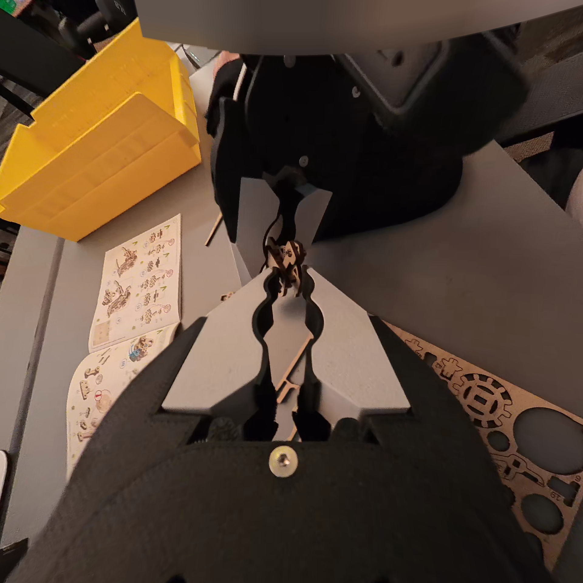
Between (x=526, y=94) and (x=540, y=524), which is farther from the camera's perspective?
(x=540, y=524)

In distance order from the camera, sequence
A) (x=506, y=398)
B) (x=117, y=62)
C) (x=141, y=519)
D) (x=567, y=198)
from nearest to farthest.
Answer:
(x=141, y=519) → (x=506, y=398) → (x=567, y=198) → (x=117, y=62)

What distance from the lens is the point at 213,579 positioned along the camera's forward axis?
1.46 inches

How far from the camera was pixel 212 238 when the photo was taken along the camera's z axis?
28.9 centimetres

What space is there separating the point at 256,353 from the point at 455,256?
0.174m

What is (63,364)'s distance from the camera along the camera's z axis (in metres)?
0.314

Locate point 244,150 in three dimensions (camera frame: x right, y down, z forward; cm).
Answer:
(-2.4, -7.2, 12.4)

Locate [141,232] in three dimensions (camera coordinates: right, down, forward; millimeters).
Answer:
(-214, -85, 349)

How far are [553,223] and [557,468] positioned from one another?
0.484ft

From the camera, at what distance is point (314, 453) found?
0.169ft

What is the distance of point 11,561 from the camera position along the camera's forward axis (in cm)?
22.4

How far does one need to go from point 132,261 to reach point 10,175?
0.248m

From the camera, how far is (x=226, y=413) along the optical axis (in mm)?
66

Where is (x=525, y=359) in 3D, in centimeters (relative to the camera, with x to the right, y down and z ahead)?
(14.1, 4.1, 14.8)

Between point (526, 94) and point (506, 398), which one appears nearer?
point (526, 94)

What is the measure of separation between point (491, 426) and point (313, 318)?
0.433 ft

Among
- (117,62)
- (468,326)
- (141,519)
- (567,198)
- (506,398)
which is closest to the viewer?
(141,519)

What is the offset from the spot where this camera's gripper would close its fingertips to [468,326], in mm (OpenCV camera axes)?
(119, 38, 11)

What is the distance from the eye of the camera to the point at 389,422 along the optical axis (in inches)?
2.39

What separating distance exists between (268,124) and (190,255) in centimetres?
21.1

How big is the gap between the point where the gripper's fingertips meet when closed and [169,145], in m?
0.282

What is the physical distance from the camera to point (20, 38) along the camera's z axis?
80.7cm

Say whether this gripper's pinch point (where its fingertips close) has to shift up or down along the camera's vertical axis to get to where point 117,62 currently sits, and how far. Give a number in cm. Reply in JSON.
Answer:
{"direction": "up", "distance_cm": 33.5}

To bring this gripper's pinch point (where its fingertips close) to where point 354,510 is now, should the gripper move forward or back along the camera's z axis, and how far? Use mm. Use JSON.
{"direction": "back", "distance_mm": 109}

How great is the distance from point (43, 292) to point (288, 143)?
489 mm

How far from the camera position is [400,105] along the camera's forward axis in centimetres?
6.2
